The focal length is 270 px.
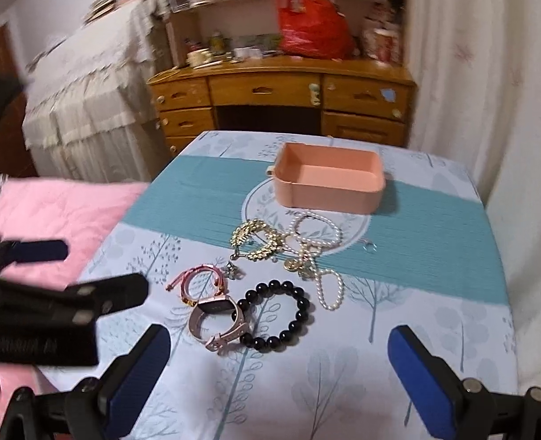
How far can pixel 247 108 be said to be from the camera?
1272 millimetres

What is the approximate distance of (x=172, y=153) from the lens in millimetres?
1416

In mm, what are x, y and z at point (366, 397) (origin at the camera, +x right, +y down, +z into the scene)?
(97, 177, 220)

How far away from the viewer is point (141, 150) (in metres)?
1.344

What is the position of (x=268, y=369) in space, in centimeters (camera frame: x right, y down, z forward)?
(-0.3, 15.6, 25.5)

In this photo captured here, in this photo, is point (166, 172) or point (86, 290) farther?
point (166, 172)

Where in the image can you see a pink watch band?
(200, 321)

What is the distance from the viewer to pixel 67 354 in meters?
0.081

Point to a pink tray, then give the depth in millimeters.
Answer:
(327,196), 404 millimeters

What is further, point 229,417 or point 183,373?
point 183,373

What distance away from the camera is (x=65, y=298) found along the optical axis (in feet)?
0.286

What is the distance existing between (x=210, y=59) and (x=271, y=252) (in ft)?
3.814

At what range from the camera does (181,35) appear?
1219 millimetres

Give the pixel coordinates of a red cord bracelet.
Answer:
[193,279]

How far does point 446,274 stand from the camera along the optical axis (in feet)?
1.029

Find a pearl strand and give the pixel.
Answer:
(329,294)

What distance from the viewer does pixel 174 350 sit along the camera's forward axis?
279mm

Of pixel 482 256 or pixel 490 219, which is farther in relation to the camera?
pixel 490 219

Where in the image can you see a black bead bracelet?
(304,303)

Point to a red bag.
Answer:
(313, 31)

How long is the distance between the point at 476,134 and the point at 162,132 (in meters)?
1.476

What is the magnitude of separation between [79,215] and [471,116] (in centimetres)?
113.6

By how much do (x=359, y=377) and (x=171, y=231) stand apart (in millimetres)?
348
